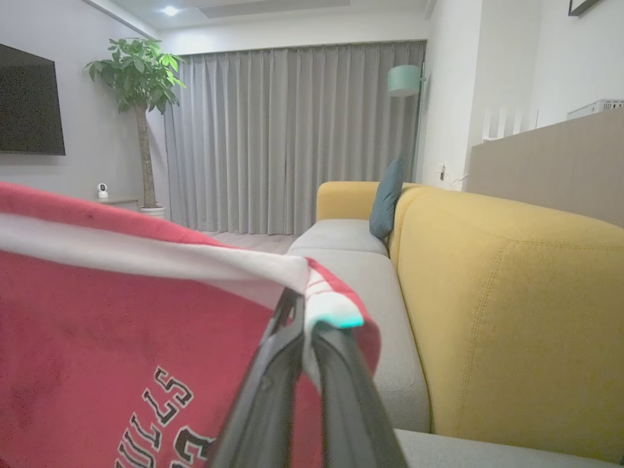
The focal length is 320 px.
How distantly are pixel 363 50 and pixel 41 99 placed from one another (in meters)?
3.034

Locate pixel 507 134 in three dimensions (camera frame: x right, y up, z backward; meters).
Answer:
(0.984, 0.500, -1.652)

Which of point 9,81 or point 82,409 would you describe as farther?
point 9,81

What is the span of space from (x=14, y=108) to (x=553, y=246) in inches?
125.94

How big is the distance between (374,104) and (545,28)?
87.64 inches

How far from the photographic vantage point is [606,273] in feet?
1.495

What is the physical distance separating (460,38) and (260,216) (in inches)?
107.66

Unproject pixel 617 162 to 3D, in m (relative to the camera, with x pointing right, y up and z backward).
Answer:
(0.596, 0.139, -0.624)

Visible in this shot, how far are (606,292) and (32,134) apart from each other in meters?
3.298

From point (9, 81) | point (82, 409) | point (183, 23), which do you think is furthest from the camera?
point (183, 23)

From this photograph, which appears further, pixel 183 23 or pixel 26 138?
pixel 183 23

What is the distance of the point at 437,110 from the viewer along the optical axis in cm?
255.3

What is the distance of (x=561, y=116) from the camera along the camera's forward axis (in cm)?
133.8

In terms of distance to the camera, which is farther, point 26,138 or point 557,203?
point 26,138

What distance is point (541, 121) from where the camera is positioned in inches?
59.22

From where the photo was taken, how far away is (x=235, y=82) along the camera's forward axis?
3.832m

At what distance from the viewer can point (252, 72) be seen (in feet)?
12.435

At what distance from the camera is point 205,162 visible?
405.4cm

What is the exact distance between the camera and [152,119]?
3735mm

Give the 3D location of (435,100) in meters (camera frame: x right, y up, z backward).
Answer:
(1.005, 1.083, -2.699)

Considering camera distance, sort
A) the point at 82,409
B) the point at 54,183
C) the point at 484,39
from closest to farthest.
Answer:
the point at 82,409 < the point at 484,39 < the point at 54,183

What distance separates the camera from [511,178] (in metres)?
1.128

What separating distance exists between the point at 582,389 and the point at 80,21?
13.119ft
